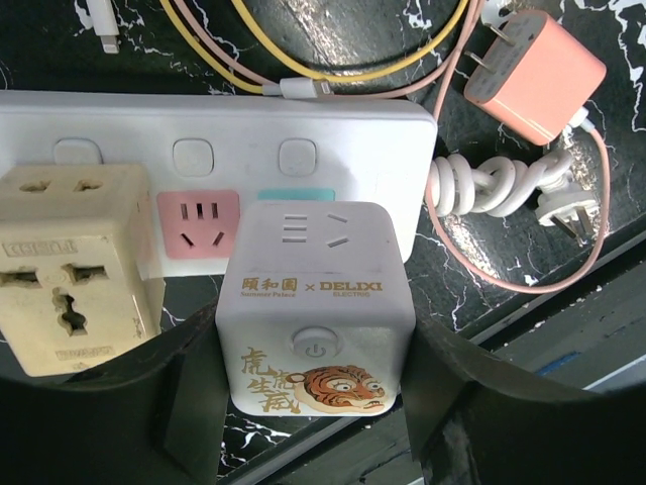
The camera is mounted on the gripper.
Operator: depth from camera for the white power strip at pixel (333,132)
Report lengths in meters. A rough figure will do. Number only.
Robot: 0.16
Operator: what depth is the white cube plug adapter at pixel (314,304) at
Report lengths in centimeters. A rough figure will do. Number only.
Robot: 11
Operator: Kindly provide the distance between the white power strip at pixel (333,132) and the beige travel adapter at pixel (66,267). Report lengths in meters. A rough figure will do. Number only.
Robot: 0.11
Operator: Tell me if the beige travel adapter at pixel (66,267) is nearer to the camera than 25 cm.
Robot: Yep
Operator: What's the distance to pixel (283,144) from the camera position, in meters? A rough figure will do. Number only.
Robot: 0.16
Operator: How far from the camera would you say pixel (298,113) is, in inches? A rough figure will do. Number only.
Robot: 6
